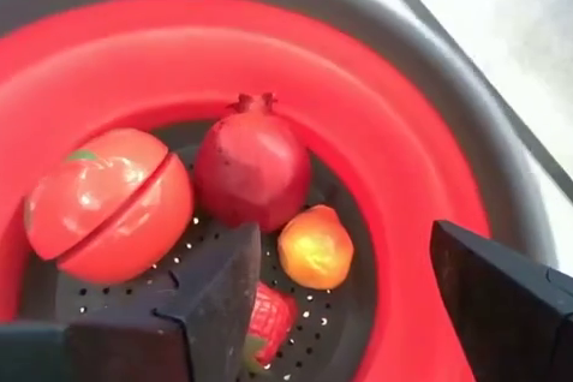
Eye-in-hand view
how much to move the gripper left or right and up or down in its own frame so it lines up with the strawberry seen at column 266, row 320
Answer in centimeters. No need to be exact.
left: 3cm and down: 4cm
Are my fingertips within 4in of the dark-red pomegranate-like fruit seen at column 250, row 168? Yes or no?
yes
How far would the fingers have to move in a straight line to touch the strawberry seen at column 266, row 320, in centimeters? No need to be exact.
about 5cm
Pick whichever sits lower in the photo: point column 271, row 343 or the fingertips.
point column 271, row 343
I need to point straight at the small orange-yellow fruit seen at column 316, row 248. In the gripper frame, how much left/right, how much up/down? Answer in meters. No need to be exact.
left: 0.01m and down: 0.02m
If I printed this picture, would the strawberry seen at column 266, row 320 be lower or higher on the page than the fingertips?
lower
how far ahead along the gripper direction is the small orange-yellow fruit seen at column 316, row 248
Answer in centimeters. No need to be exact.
about 3cm
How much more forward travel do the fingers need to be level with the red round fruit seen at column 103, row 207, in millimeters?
about 16mm
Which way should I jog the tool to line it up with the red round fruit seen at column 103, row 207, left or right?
left
